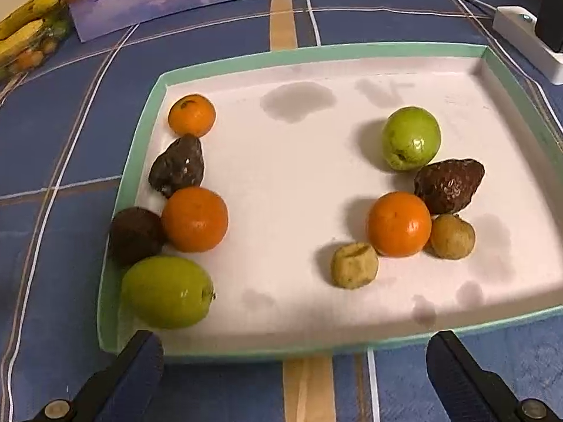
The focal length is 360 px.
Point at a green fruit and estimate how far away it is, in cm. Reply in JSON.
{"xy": [171, 292], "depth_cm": 16.5}
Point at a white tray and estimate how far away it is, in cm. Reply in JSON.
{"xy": [298, 170], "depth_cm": 23.4}
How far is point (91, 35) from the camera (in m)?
0.405
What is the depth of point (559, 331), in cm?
16.1
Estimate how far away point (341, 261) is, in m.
0.178
